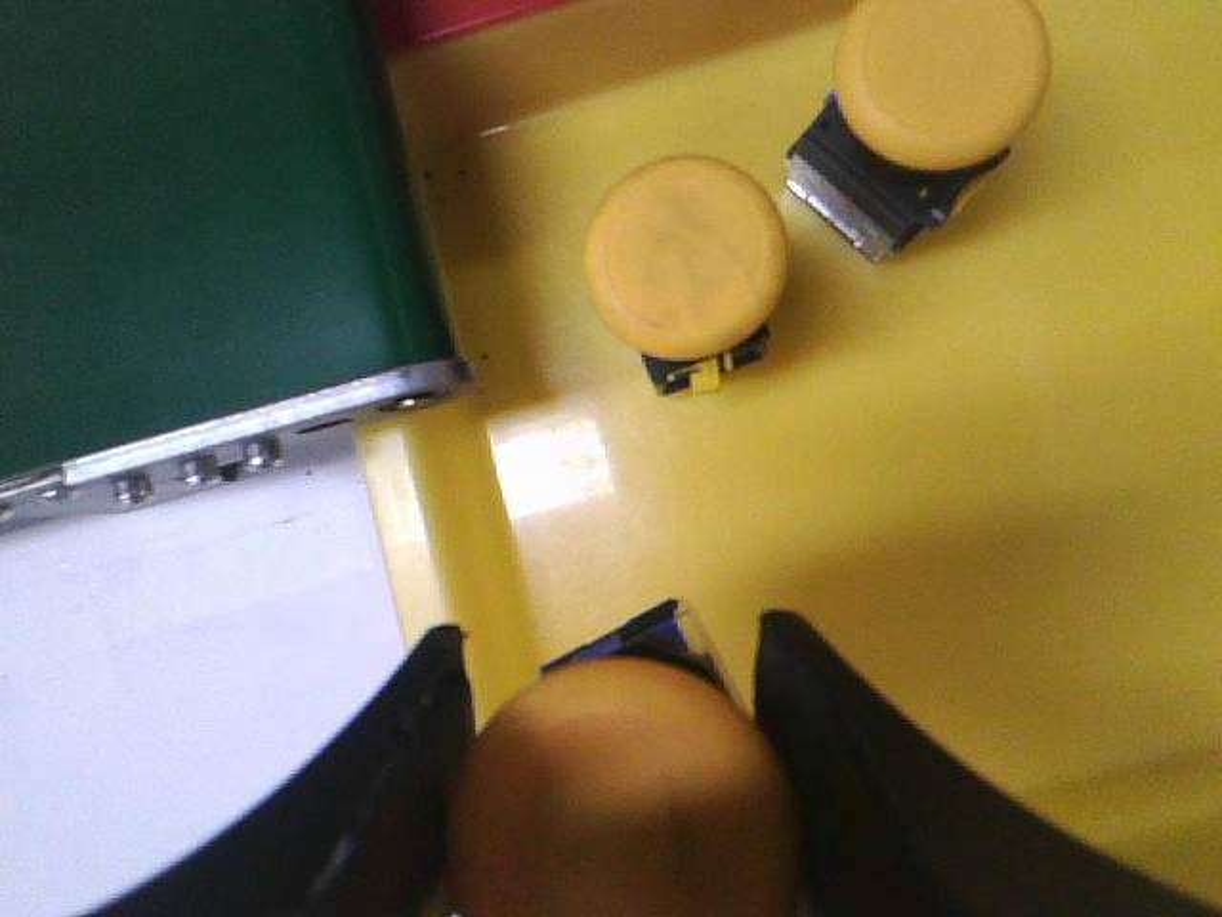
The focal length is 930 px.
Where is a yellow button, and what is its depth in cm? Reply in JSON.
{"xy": [940, 77], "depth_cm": 17.1}
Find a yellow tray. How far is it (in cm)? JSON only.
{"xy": [965, 467], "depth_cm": 23.9}
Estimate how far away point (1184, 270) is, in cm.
23.7
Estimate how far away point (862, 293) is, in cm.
24.4
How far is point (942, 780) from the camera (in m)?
0.078
